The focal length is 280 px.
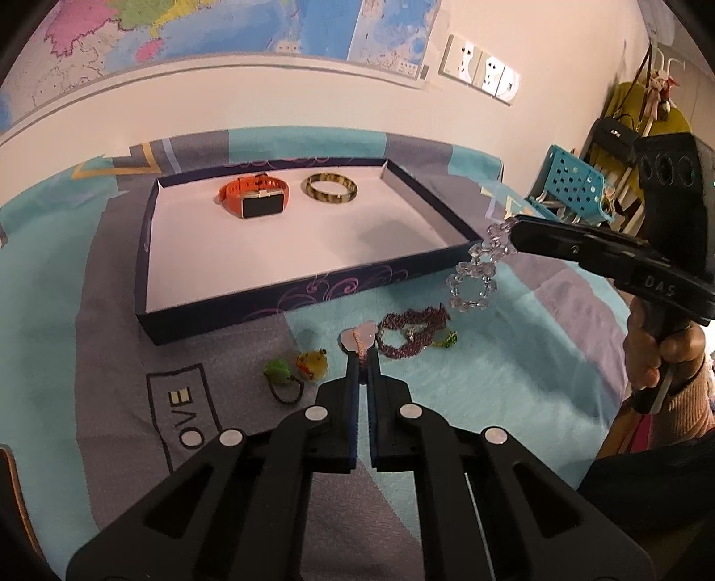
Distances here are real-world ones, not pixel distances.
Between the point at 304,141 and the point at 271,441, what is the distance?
38.6cm

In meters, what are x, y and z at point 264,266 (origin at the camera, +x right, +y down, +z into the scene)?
(-0.074, -0.017, 0.204)

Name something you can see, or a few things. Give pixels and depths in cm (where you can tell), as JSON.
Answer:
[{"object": "pink cord bracelet", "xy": [359, 343]}, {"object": "clear crystal bead bracelet", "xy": [476, 279]}, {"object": "shallow dark box", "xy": [286, 295], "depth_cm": 16.9}, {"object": "purple chain bracelet", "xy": [414, 333]}, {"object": "mottled bangle", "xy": [331, 191]}, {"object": "green-and-yellow charm hair tie", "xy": [279, 371]}]

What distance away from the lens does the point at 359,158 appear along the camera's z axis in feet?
1.08

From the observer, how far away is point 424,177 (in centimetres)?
39.8

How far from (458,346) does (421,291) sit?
0.188ft

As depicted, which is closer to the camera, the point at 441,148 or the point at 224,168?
the point at 224,168

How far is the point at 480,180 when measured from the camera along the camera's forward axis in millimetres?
497

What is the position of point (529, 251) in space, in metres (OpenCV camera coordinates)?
(0.096, -0.021, 0.134)

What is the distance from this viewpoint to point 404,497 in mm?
116

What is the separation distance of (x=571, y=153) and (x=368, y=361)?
1176 mm

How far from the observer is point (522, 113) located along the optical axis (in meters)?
0.51

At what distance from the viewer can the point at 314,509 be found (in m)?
0.10

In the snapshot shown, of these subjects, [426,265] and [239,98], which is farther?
[239,98]

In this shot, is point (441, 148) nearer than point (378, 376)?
No

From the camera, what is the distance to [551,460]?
0.452 ft

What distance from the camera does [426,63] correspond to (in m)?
0.34

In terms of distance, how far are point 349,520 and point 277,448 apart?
0.09 meters
